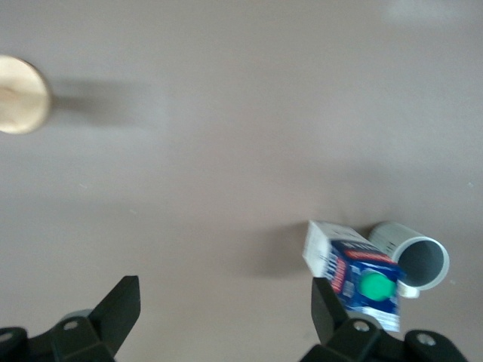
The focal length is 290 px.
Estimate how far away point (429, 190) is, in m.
0.520
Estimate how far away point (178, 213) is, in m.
0.528
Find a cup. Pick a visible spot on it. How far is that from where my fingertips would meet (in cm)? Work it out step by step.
Where the fingertips would meet: pixel (225, 294), depth ~ 16.4 cm
Cup: pixel (419, 256), depth ~ 48.9 cm
Ahead = object depth - fingertip depth = 48.9 - 16.4 = 32.5 cm
Right of the fingertips ~ 30.7 cm
Down from the fingertips ~ 5.9 cm
Straight-line distance = sqrt(ahead**2 + right**2 + down**2) = sqrt(32.5**2 + 30.7**2 + 5.9**2) = 45.1 cm
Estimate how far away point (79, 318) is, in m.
0.110
